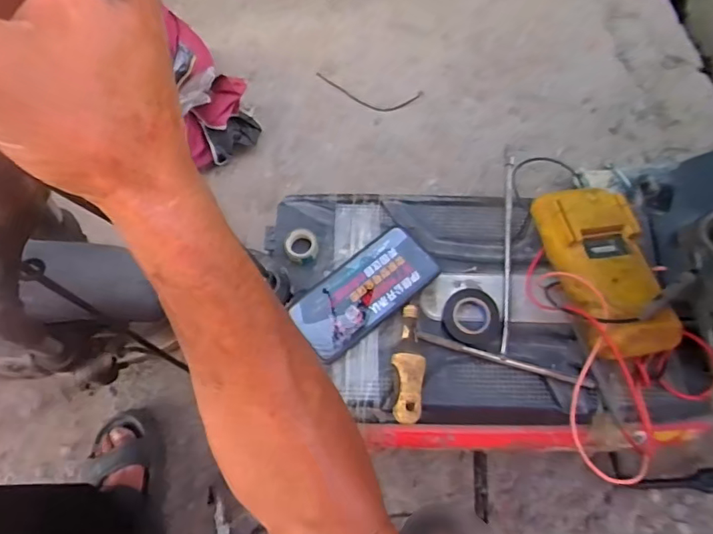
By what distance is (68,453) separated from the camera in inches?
33.37

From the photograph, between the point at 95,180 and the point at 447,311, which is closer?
the point at 95,180

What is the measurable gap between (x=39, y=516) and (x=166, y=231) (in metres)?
0.611

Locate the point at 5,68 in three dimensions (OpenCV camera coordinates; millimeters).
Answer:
(-112, -64, 158)

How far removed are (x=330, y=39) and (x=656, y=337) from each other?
1003 millimetres

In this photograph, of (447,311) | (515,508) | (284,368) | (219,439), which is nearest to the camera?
(284,368)

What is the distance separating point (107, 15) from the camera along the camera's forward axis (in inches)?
6.74

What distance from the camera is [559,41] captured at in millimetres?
1182

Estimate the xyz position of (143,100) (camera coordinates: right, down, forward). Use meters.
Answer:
(-0.080, -0.062, 0.185)

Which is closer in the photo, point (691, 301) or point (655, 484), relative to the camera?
point (691, 301)

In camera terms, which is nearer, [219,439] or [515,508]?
[219,439]

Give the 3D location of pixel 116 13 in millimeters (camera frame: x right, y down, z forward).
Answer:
(-84, -89, 173)

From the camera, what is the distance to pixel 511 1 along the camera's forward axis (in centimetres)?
123.4

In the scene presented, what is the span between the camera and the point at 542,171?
104.7 cm

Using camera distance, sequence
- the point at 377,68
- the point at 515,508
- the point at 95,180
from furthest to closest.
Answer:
the point at 377,68 > the point at 515,508 > the point at 95,180

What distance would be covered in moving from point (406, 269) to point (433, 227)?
7.5 cm

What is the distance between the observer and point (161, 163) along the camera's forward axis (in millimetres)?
195

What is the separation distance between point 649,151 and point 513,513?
2.621 feet

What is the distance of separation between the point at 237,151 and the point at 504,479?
83.0 cm

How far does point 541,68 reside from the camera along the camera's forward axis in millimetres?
1148

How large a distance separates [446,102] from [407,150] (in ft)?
0.510

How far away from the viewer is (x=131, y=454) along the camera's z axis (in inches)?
31.89

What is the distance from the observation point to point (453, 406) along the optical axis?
1.731 ft
